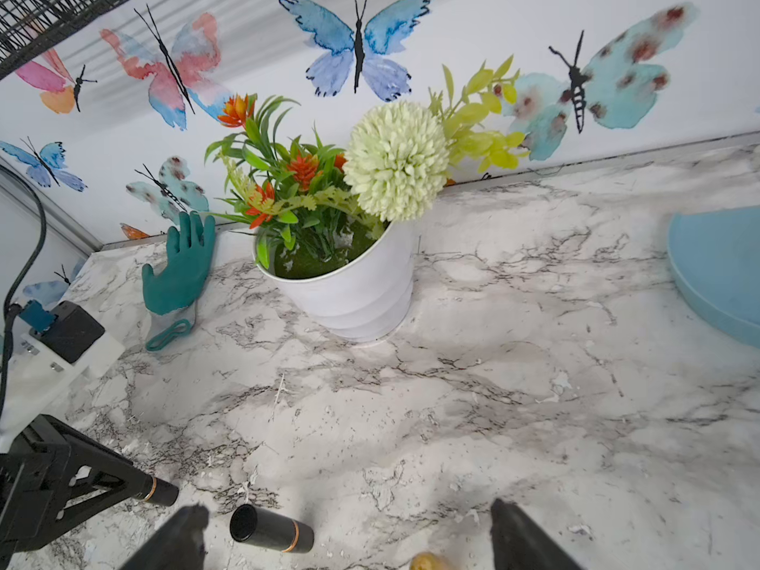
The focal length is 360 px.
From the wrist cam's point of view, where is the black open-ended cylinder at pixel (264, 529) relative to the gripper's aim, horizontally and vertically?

left by 0.046 metres, down by 0.118 metres

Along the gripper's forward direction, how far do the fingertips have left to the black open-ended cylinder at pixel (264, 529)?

0.083 metres

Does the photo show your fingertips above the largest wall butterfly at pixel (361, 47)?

no

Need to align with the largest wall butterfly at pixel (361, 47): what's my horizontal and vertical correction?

right by 0.020 metres, up by 0.152 metres

